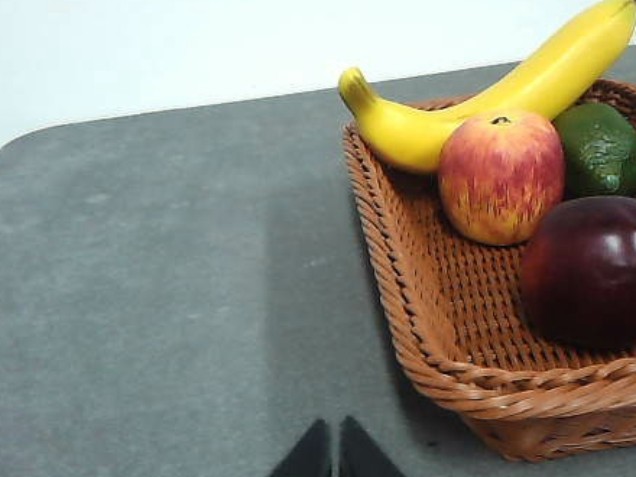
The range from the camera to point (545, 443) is 23.5 cm.
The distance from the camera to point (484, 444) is 26.1 cm.
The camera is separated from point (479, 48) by 72.0 cm.
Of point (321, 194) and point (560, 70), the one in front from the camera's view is point (560, 70).
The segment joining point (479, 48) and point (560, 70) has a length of 33.7 cm.
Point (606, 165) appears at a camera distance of 36.2 cm.
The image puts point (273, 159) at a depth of 56.1 cm.
